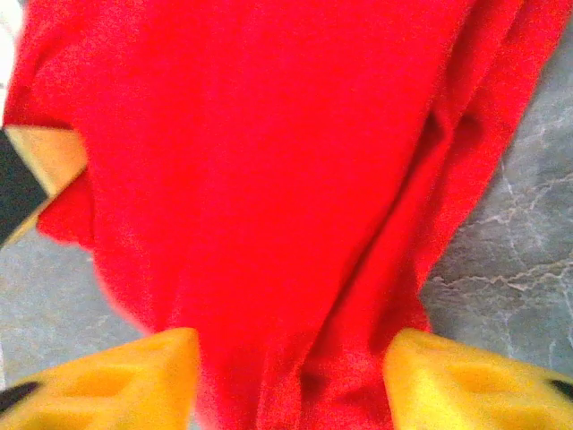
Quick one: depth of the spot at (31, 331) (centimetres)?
around 40.6 centimetres
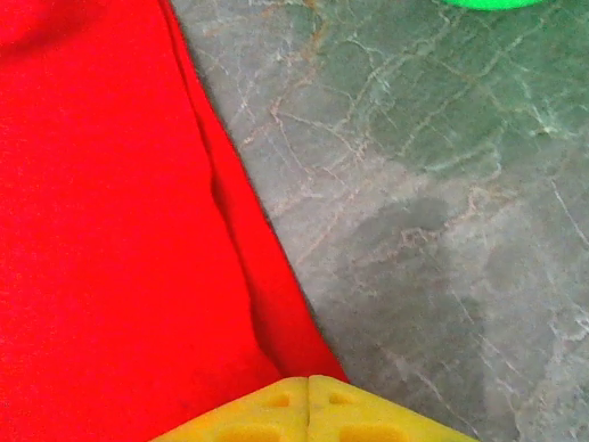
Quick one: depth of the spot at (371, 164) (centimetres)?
around 13.9 centimetres
